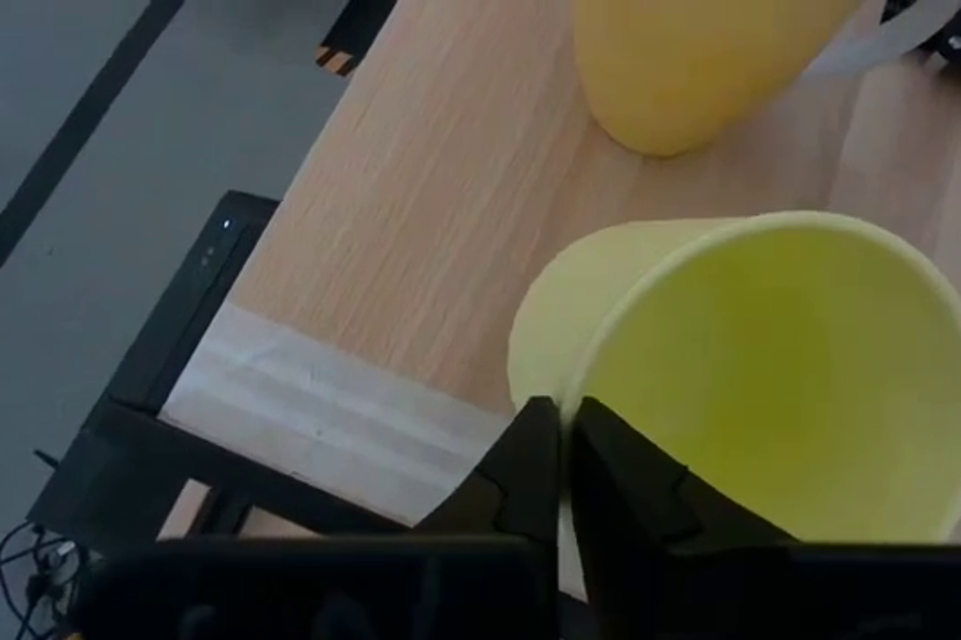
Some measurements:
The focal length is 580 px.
<question>How far left or right should I steer the arm to line up with the handle seen at (859,54)? Use millimetres.</question>
<answer>109 mm right</answer>
<question>Calculate the end-effector-frame translation, excluding approach, that aligns the gripper with the yellow mug seen at (767,333). Use millimetres.</question>
<answer>54 mm right, then 4 mm up</answer>
<question>How far does the hand have to reach forward to get level with the yellow mug seen at (767,333)? Use millimetres.</question>
<answer>43 mm</answer>
<question>How far forward of the tool tip is the handle seen at (859,54), along the tool axis? Use millimetres.</question>
<answer>126 mm</answer>
